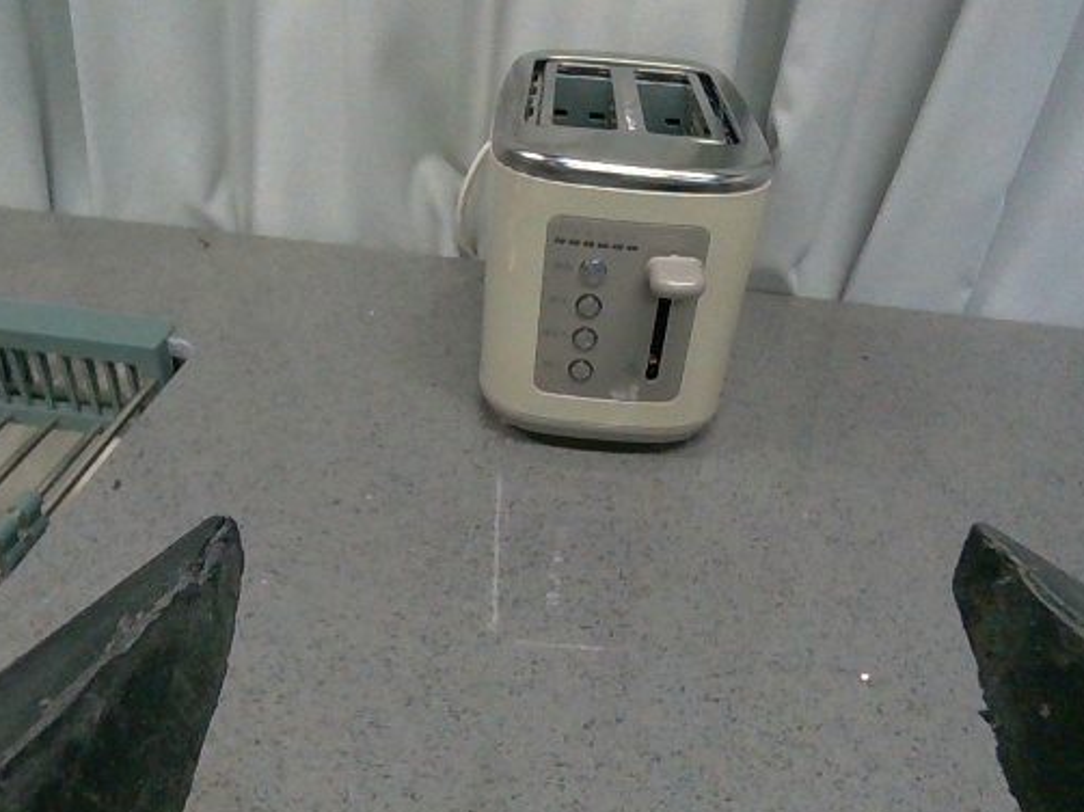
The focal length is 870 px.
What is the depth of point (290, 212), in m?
0.76
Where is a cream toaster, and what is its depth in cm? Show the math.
Position in the image: (629, 173)
Edges: (483, 232), (751, 262)
Apparent span = sqrt((751 - 483)^2 + (262 - 232)^2) = 270 px
Actual span: about 14.6 cm
Distance from the camera = focal length * actual span / apparent span = 870 * 14.6 / 270 = 47.0 cm
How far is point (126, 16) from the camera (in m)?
0.67
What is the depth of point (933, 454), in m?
0.55
